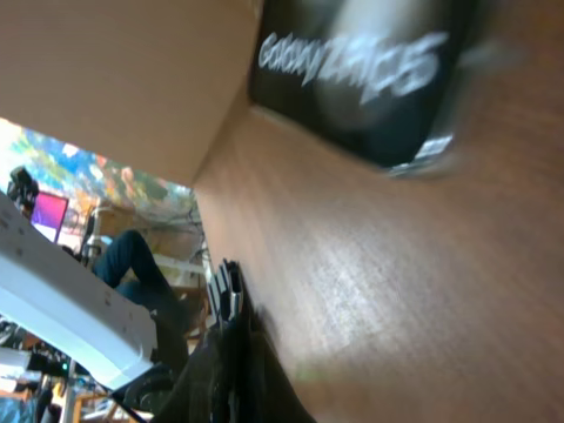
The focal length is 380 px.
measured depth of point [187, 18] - 27.1 inches.
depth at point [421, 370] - 11.5 inches.
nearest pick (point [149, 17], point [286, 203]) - Point [286, 203].
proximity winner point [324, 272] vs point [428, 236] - Point [428, 236].
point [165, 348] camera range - 13.8 inches.
